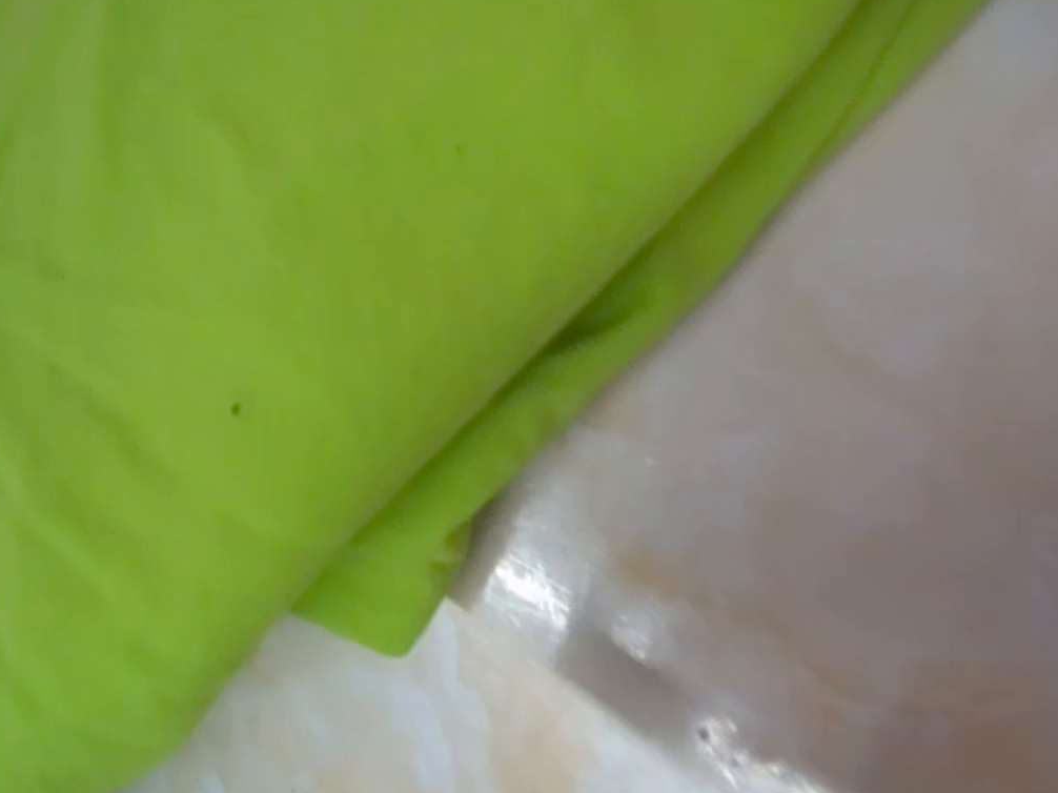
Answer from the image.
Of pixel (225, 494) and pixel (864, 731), pixel (864, 731) is lower.
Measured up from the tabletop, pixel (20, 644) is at 2 inches.
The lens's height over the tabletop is 4 inches.
